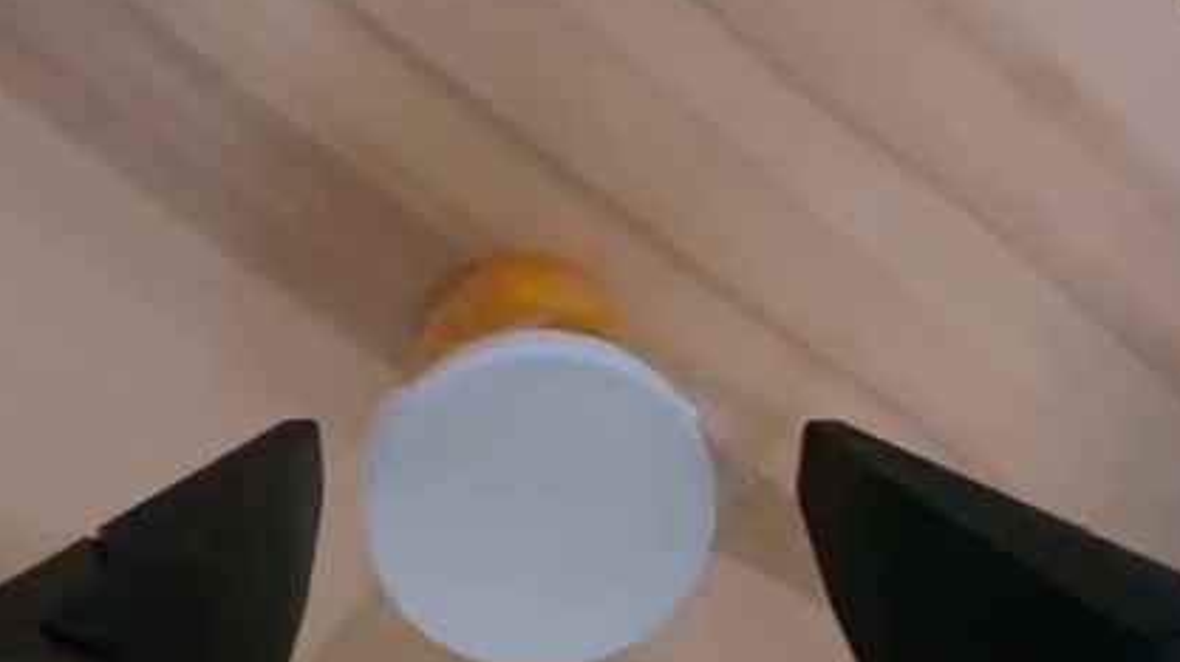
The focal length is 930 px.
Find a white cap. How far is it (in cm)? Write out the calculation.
Location: (539, 499)
Edges: (369, 510), (711, 491)
Size in the image = sqrt((711 - 369)**2 + (510 - 491)**2) = 343 px
Actual size ~ 4.4 cm
Distance from the camera = focal length * actual size / size in the image = 930 * 4.4 / 343 = 11.9 cm
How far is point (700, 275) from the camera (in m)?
0.179
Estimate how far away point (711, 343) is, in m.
0.182
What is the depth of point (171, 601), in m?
0.067
